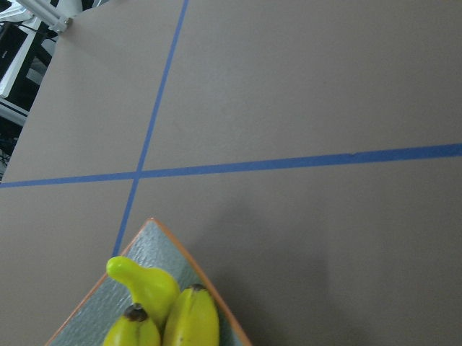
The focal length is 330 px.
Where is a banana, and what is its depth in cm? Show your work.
Position in the image: (193, 324)
Edge pixels: (170, 315), (217, 315)
Apparent size = 217 - 170 = 47 px
True size: about 3.3 cm
Distance from the camera = focal length * true size / apparent size = 330 * 3.3 / 47 = 23.2 cm
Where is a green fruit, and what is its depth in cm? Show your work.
Position in the image: (153, 287)
Edge pixels: (122, 255), (170, 308)
Apparent size = sqrt((170 - 122)^2 + (308 - 255)^2) = 72 px
True size: about 5.1 cm
Distance from the camera = focal length * true size / apparent size = 330 * 5.1 / 72 = 23.4 cm
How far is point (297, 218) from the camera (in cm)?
29.6
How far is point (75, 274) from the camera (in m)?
0.433
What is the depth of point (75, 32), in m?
0.734
